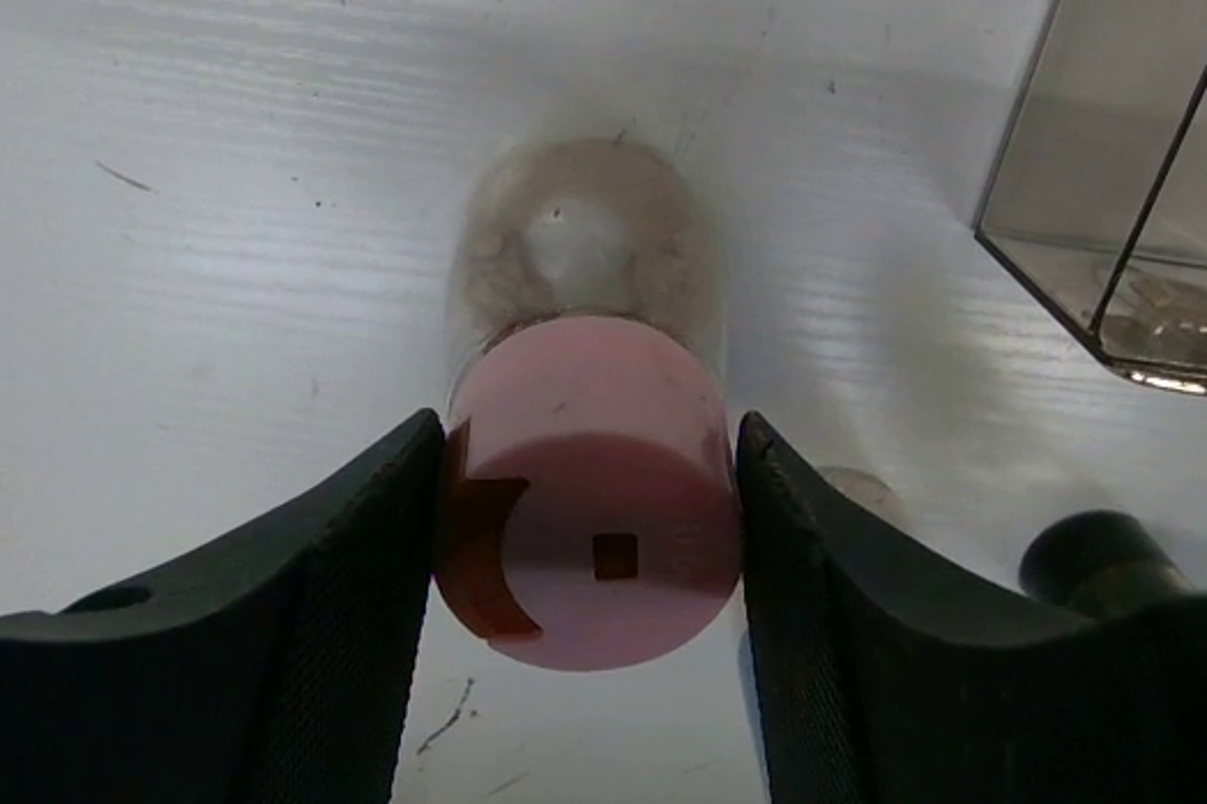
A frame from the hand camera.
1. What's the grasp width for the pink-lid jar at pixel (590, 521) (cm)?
4.2 centimeters
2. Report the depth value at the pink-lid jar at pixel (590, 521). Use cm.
12.7 centimeters
